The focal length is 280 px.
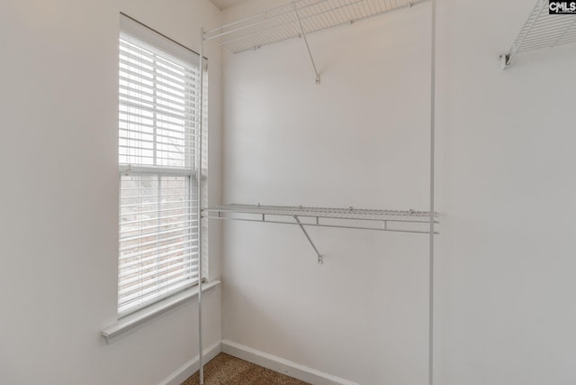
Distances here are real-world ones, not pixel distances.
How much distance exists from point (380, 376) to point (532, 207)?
1.18m

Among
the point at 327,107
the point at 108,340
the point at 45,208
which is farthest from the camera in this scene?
the point at 327,107

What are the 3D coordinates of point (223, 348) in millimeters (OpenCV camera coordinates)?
(-481, 1163, 2074)

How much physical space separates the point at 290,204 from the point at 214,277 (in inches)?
31.8

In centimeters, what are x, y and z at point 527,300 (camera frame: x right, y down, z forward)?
(109, 49, 126)

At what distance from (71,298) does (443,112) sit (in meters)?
1.96

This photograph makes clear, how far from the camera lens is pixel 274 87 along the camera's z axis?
184 centimetres

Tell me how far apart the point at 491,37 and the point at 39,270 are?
87.6 inches

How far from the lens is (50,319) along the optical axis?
1.16 metres

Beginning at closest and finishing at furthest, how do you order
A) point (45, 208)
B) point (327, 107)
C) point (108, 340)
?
point (45, 208), point (108, 340), point (327, 107)

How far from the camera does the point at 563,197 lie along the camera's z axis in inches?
47.1

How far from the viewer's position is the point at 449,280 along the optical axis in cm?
140

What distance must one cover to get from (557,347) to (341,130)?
1.42 meters

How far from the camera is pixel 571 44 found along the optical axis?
117cm

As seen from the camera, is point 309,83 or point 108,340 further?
point 309,83

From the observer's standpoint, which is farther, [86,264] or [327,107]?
[327,107]

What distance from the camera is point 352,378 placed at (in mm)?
1648

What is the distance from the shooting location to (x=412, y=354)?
149cm

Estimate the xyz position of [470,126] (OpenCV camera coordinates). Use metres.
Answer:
(0.88, -0.32, 1.34)

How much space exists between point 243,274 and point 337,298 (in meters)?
0.70

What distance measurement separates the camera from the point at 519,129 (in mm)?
1254

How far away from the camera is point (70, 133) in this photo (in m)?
1.21

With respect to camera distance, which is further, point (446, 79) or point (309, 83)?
point (309, 83)
